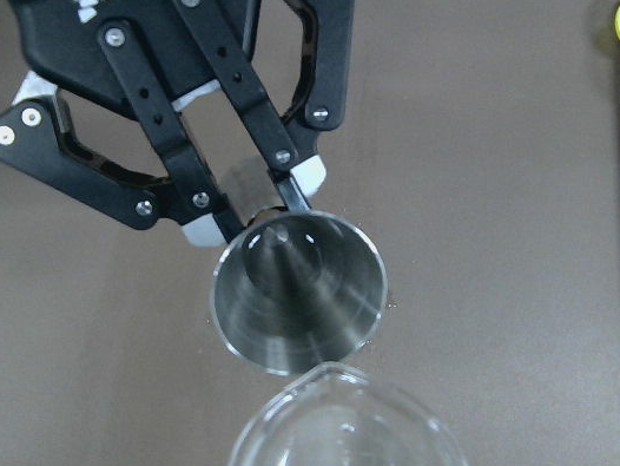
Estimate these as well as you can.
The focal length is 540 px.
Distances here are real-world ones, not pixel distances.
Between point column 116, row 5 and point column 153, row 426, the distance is 28.7 cm.
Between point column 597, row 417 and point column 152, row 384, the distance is 32.6 cm.
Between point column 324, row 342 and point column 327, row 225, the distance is 3.5 cm.
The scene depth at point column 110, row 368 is 36.2 cm.
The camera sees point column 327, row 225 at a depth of 15.4 cm.
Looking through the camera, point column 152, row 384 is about 36.6 cm away.
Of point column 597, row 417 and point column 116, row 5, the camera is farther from point column 597, row 417.
